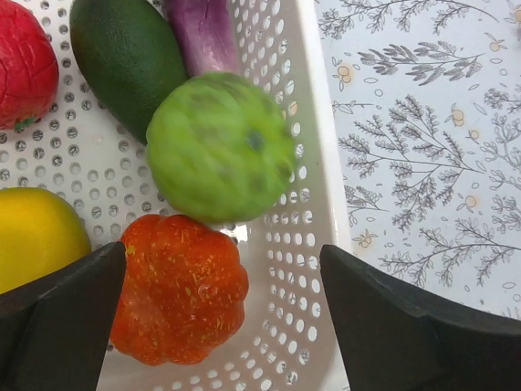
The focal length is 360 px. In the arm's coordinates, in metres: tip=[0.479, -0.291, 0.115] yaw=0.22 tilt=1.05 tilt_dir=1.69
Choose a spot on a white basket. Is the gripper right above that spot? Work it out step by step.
White basket: pixel (278, 375)
Where the gripper would land: (214, 255)
Error right in the image: about 0.035 m
Error up in the image: about -0.059 m
Image right, in the arm's axes = (cos(yaw), sin(yaw)) = (cos(0.22), sin(0.22)) = (0.976, 0.218)
Image up, in the arm's axes = (-sin(yaw), cos(yaw)) = (-0.218, 0.976)
Move = error right * image right + error up * image up = 0.035 * (0.976, 0.218) + (-0.059) * (-0.218, 0.976) = (0.047, -0.050) m
New position = tip + move = (0.479, -0.291) + (0.047, -0.050) = (0.526, -0.341) m
Distance to move = sqrt(0.047^2 + (-0.050)^2) = 0.069 m
Lined up (within 0.02 m)? 0.069 >= 0.02, so no
